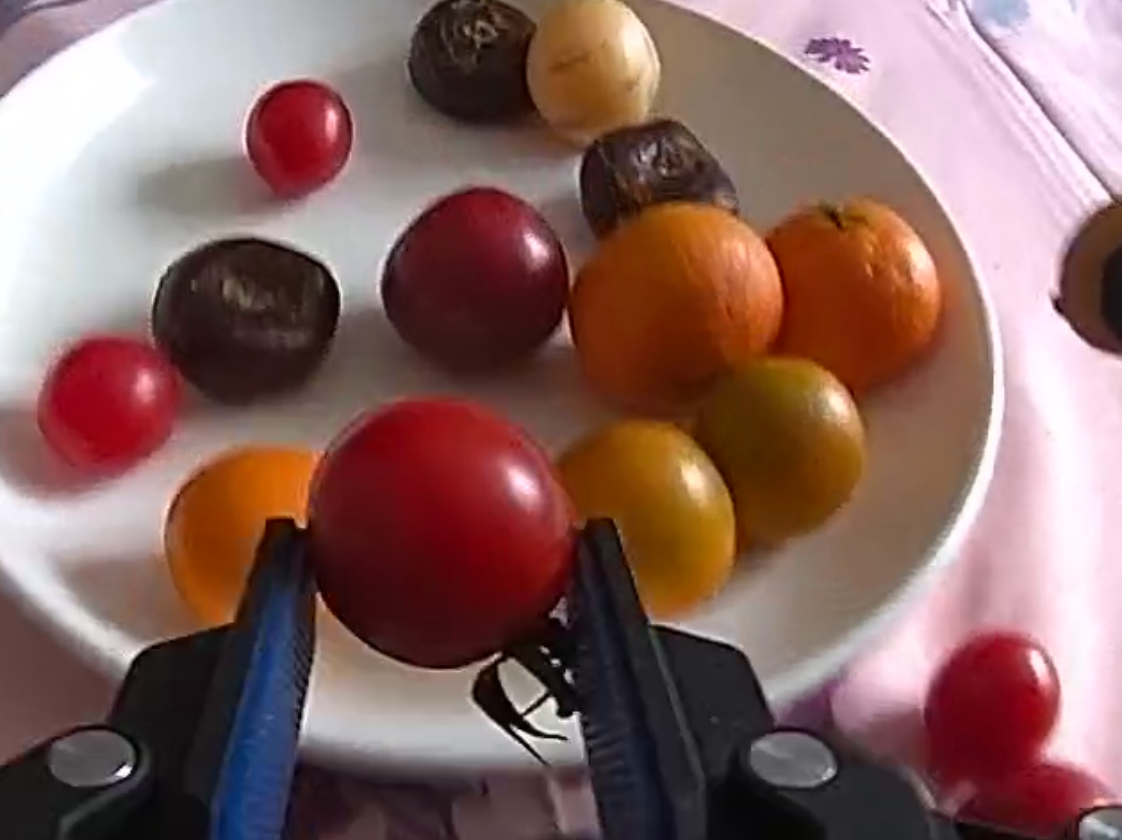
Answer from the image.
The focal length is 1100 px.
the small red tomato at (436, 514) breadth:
28 millimetres
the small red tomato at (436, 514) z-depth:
109 millimetres
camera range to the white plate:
287 millimetres
